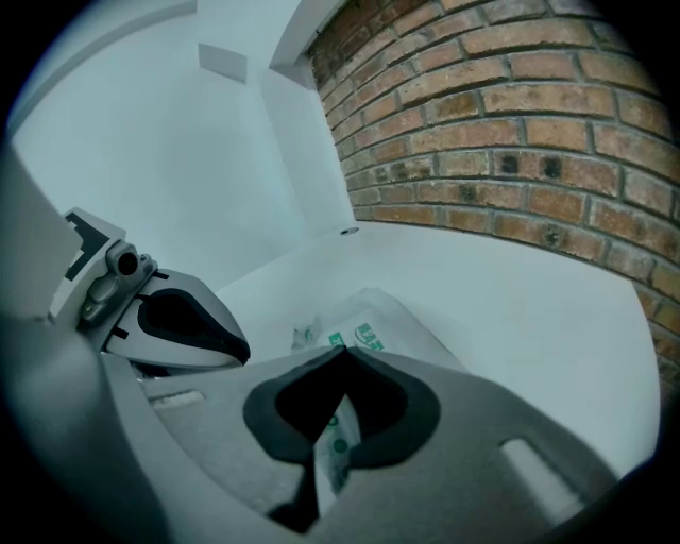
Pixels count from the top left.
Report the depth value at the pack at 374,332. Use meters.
0.134 meters
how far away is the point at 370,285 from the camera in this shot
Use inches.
10.5 inches
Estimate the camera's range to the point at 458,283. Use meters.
0.206 meters
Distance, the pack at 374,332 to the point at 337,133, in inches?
24.5 inches
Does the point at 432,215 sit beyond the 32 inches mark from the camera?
no
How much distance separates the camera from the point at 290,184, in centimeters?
48.8 centimeters
